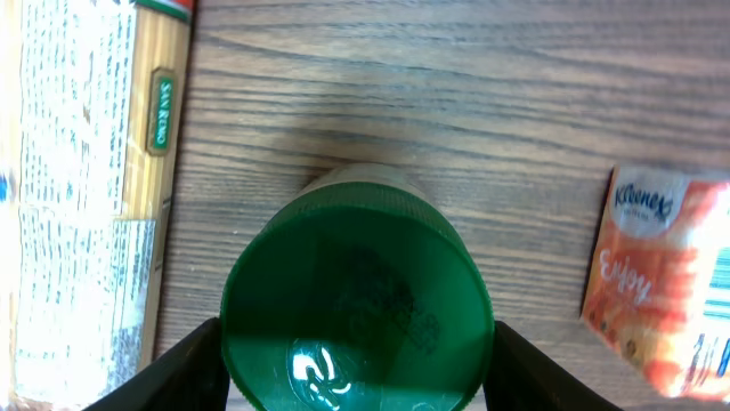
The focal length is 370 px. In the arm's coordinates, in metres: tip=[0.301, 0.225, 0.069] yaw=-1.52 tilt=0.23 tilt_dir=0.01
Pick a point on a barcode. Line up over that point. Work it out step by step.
Barcode: pixel (719, 292)
Going straight down, the gripper lands at: (360, 339)
Offset right in the picture: about 0.113 m
Offset up in the picture: about 0.003 m
Picture right, in the arm's axes = (cos(yaw), sin(yaw)) = (cos(-1.52), sin(-1.52)) = (0.051, -0.999)
Picture up, in the arm's axes = (-sin(yaw), cos(yaw)) = (0.999, 0.051)
Move = offset right * picture right + offset up * picture up = 0.113 * (0.051, -0.999) + 0.003 * (0.999, 0.051) = (0.009, -0.113) m
New position = tip + move = (0.301, 0.225) + (0.009, -0.113) = (0.310, 0.112) m
Distance to move = sqrt(0.009^2 + (-0.113)^2) = 0.113 m
Lined up to begin with (within 0.02 m)? 0.113 >= 0.02, so no
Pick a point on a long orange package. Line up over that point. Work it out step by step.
Long orange package: pixel (657, 295)
Going straight down, the gripper lands at: (360, 339)
Offset right in the picture: about 0.104 m
Offset up in the picture: about -0.003 m
Picture right, in the arm's axes = (cos(yaw), sin(yaw)) = (cos(-1.52), sin(-1.52)) = (0.051, -0.999)
Picture up, in the arm's axes = (-sin(yaw), cos(yaw)) = (0.999, 0.051)
Move = offset right * picture right + offset up * picture up = 0.104 * (0.051, -0.999) + (-0.003) * (0.999, 0.051) = (0.002, -0.104) m
New position = tip + move = (0.301, 0.225) + (0.002, -0.104) = (0.303, 0.121) m
Distance to move = sqrt(0.002^2 + (-0.104)^2) = 0.104 m
Lined up to begin with (within 0.02 m)? 0.104 >= 0.02, so no
